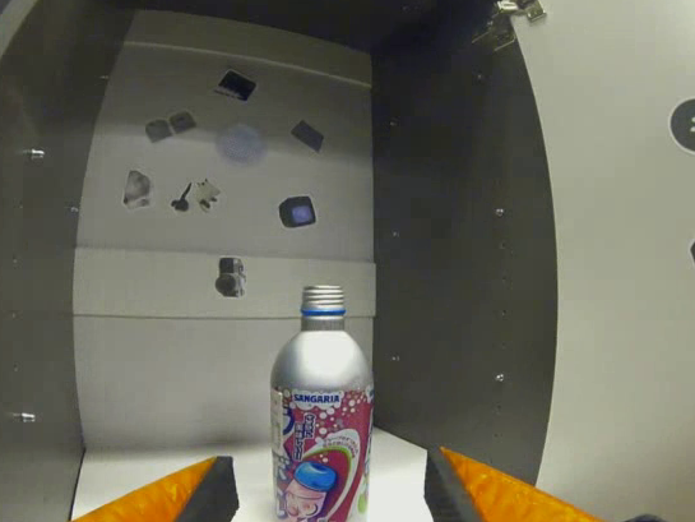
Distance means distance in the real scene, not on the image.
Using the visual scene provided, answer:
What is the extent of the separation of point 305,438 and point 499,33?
42.8cm

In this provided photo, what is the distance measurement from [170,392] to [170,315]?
97 millimetres

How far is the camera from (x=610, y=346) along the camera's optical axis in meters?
0.23

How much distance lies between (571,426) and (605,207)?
179 millimetres

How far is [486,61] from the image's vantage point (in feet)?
1.15

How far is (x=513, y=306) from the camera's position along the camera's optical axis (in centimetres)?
32.2

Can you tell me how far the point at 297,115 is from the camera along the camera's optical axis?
51.7 centimetres

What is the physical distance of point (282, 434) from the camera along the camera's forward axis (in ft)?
0.75

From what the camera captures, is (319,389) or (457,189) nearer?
(319,389)

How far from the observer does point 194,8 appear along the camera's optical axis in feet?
1.43

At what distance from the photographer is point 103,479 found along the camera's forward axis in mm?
273

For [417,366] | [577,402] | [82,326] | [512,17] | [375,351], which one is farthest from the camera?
[375,351]

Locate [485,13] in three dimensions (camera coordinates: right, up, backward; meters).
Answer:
(0.149, 0.297, -0.339)

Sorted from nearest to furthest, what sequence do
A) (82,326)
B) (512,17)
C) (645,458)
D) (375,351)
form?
(645,458) < (512,17) < (82,326) < (375,351)

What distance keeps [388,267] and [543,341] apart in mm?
243

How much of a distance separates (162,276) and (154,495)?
343 mm

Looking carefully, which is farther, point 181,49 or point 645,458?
point 181,49

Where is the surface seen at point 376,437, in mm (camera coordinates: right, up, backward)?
(38, -244, -455)

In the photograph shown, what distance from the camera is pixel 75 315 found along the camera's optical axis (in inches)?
13.89

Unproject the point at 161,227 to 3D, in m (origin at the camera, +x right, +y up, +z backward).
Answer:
(-0.204, 0.043, -0.414)

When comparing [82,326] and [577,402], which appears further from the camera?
[82,326]

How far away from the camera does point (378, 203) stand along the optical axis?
1.749 feet

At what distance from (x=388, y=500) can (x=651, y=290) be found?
0.27 m
